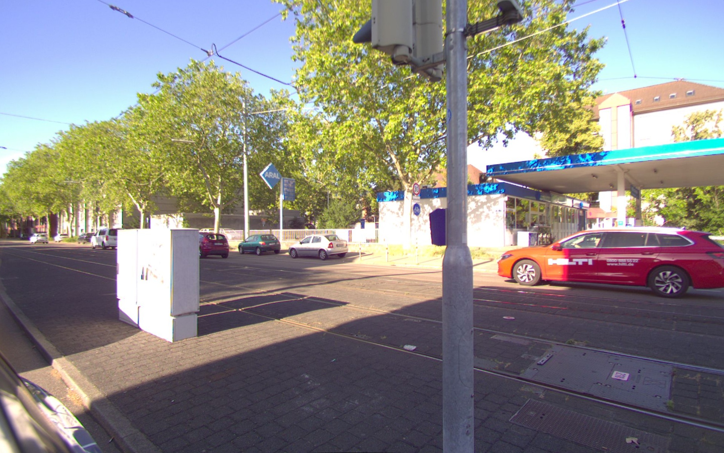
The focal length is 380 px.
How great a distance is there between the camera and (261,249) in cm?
2548

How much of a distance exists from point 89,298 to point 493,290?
8.84 meters

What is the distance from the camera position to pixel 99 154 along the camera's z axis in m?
40.4

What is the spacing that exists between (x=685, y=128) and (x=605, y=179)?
99.3 ft

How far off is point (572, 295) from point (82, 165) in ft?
156

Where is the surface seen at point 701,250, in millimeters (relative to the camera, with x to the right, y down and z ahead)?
(6843, 475, 7447)

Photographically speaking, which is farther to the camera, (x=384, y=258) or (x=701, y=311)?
(x=384, y=258)

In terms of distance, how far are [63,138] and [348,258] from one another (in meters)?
50.4

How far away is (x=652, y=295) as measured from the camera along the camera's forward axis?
787 centimetres

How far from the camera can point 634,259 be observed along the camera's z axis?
8.11 m

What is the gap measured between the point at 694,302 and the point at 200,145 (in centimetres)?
3603

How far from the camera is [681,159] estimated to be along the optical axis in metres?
18.3

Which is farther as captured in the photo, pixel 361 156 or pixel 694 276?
pixel 361 156

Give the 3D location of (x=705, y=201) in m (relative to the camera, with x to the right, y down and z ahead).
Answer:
(32.90, -2.22, 35.48)

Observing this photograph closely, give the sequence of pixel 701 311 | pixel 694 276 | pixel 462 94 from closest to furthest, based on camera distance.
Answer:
pixel 462 94 → pixel 701 311 → pixel 694 276

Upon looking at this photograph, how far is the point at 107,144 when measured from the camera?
122 ft

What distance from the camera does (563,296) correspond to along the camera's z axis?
8.51 metres

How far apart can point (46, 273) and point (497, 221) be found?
22.0 meters

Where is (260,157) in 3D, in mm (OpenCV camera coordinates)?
(-8112, -5500, 31723)

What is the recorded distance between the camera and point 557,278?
30.1ft

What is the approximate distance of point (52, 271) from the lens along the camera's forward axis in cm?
1408

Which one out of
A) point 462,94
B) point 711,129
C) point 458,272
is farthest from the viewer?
point 711,129

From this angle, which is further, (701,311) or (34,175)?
(34,175)
